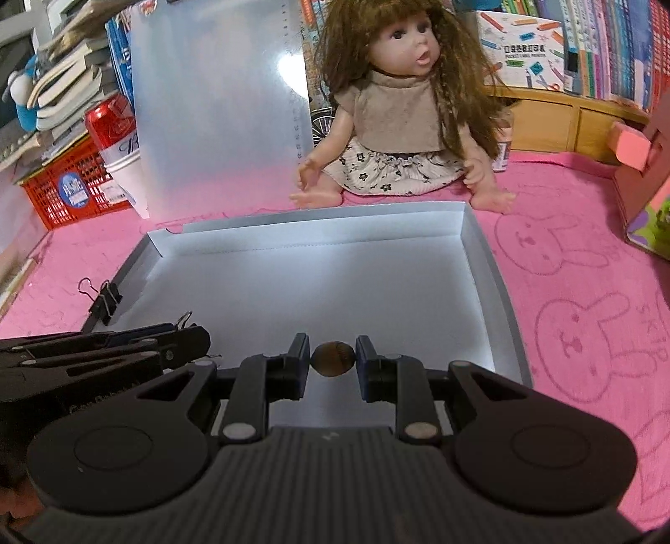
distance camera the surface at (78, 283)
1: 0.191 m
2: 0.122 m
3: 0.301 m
3
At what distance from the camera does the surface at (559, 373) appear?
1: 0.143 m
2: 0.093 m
1
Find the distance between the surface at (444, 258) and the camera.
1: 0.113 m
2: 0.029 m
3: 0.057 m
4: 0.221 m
4
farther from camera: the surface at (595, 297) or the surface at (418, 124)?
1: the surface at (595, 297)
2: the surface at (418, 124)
2
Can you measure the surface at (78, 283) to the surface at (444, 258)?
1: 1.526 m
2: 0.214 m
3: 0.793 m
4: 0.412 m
4
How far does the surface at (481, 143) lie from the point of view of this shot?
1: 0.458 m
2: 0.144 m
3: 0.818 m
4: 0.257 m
4
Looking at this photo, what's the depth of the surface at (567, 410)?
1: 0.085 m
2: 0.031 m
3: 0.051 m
3
